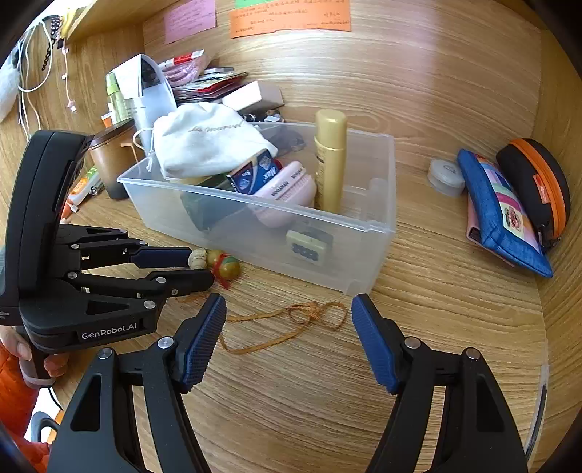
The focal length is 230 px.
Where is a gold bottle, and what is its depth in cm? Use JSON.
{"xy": [330, 160], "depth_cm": 16.8}
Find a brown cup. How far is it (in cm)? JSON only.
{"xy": [111, 160], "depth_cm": 23.4}
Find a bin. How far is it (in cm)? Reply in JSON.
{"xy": [378, 226], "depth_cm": 10.8}
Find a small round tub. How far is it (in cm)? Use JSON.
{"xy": [446, 177], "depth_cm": 24.9}
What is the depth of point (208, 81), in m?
0.26
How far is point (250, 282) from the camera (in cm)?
17.9
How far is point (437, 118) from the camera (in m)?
0.24
